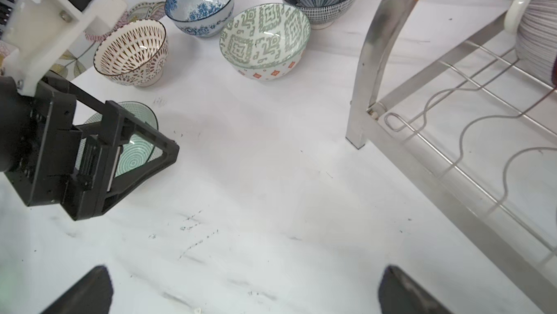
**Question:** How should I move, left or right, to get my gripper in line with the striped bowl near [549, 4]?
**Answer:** Should be right.

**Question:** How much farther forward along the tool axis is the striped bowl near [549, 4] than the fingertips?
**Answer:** Looks like 175 mm.

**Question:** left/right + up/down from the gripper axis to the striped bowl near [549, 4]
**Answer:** It's 253 mm right and 68 mm up in the gripper's frame.

